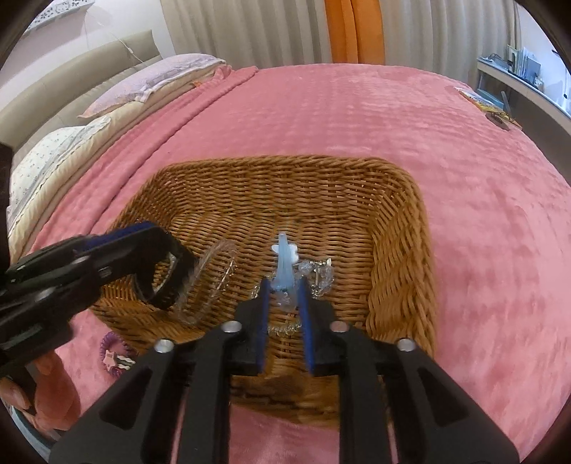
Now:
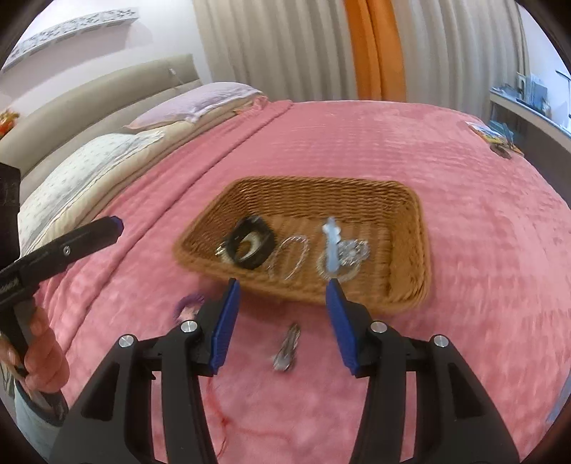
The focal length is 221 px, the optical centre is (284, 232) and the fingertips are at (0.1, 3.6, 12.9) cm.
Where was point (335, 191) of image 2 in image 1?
[284, 176]
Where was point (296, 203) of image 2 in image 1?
[232, 196]
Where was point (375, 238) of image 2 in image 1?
[346, 248]
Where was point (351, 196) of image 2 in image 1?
[309, 183]
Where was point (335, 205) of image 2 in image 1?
[285, 197]
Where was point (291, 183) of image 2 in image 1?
[222, 168]
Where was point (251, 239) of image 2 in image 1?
[169, 257]
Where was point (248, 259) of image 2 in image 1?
[160, 293]
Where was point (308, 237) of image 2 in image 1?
[247, 245]
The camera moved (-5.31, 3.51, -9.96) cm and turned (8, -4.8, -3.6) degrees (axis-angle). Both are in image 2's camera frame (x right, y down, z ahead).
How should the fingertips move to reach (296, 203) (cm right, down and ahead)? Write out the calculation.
In image 1: (232, 196)
Lens distortion: small
With the camera's turn undone = (232, 196) rotated by (-8, 4.8, 3.6) degrees = (253, 225)
Parallax in x = 253 - 296 = -43 px
Pixels from centre = 253 - 284 = -31 px
Depth = (focal length * move right - pixels from centre * move ahead) / parallax = (221 * (-5.31) - (-31) * (-9.96)) / (-43) = (-1173.51 - 308.76) / (-43) = -1482.27 / (-43) = 34.5 cm
Right of the camera = (x - centre x) * depth / focal length = (296 - 284) * 34.5 / 221 = 1.9 cm
Down from the camera = (y - centre y) * depth / focal length = (203 - 232) * 34.5 / 221 = -4.5 cm
Offset = (right, down, depth) - fingertips = (1.9, -4.5, 34.5) - (0.1, 3.6, 12.9) = (1.8, -8.1, 21.6) cm
Between the fingers? no
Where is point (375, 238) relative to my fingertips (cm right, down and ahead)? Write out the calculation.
In image 1: (346, 248)
Lens distortion: small
With the camera's turn undone = (346, 248) rotated by (-8, 4.8, 3.6) degrees = (366, 285)
Parallax in y = 285 - 238 = 47 px
Pixels from centre = 285 - 232 = 53 px
Depth = (focal length * move down - pixels from centre * move ahead) / parallax = (221 * 3.51 - 53 * (-9.96)) / 47 = (775.71 - (-527.88)) / 47 = 1303.59 / 47 = 27.7 cm
Right of the camera ≈ 12.1 cm
Down from the camera ≈ 0.8 cm
Offset = (right, down, depth) - fingertips = (12.1, 0.8, 27.7) - (0.1, 3.6, 12.9) = (12.0, -2.8, 14.8) cm
Between the fingers? no
